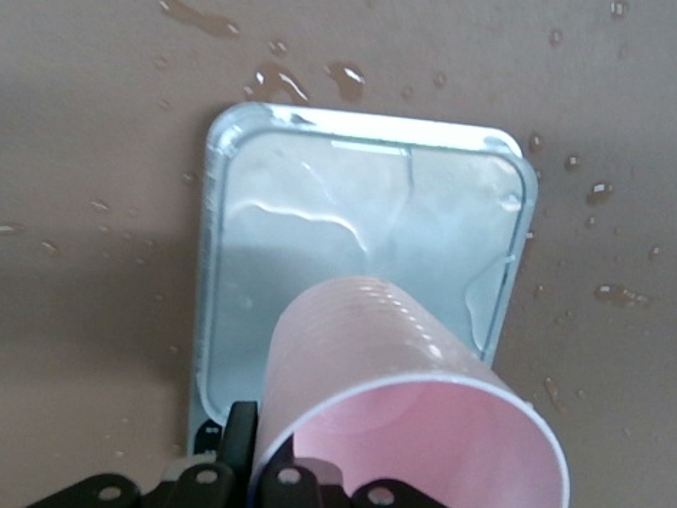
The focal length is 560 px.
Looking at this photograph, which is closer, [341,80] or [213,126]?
[213,126]

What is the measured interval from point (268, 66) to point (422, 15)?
0.074m

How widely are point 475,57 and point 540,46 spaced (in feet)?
0.106

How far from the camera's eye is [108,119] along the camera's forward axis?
0.239 metres

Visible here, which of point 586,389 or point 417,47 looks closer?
point 417,47

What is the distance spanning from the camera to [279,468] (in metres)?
0.123

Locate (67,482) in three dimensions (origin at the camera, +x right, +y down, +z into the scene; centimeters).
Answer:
(-15.0, 12.7, 29.6)

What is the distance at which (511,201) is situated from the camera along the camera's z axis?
25.1 cm

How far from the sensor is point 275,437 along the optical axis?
5.26 inches

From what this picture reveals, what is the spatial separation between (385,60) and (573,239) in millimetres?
144

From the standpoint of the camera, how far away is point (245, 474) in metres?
0.130

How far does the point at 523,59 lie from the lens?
27.0 centimetres

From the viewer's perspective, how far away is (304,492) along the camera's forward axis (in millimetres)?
113

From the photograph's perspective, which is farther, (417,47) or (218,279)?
(417,47)

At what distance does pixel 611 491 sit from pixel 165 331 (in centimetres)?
31.5

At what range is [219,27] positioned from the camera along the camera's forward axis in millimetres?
236

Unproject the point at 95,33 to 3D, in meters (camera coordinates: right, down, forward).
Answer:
(-0.103, -0.094, 0.226)
